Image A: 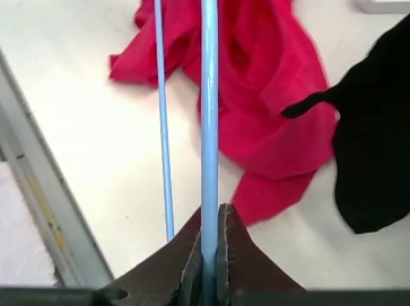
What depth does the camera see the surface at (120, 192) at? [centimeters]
44.9 cm from the camera.
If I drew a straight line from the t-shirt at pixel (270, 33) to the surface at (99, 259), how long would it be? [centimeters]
My estimate is 27.4 cm.
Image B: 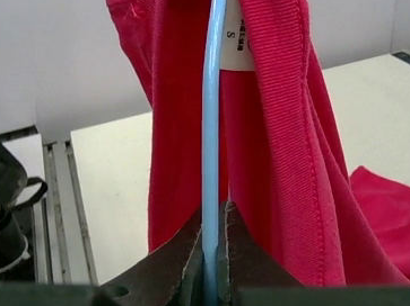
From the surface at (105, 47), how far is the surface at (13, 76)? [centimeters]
Around 15.3 cm, point to point.
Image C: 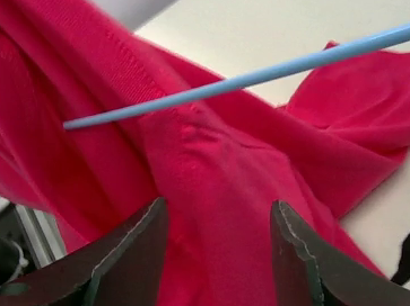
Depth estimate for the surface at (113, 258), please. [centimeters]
That's 9.3 cm.
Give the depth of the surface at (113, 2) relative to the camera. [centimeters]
Approximately 74.7 cm.
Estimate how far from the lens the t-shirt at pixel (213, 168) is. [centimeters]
The camera is 19.1 cm from the t-shirt at pixel (213, 168).
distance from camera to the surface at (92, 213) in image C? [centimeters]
Roughly 20.7 cm from the viewpoint.
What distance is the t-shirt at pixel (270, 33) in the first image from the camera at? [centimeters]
It's roughly 43.3 cm from the lens.
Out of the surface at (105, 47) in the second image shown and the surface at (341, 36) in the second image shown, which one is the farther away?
Looks like the surface at (341, 36) in the second image shown.
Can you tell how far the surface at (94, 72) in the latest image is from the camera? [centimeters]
Around 18.0 cm.
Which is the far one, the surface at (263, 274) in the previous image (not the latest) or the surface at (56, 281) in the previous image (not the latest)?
I'd go with the surface at (56, 281) in the previous image (not the latest).
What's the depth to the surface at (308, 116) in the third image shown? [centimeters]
Depth: 46.5 cm.
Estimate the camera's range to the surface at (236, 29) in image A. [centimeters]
The camera is 45.7 cm from the surface at (236, 29) in image A.
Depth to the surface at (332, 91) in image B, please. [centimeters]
Approximately 80.3 cm.
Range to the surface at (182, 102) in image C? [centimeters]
Estimated at 17.4 cm.
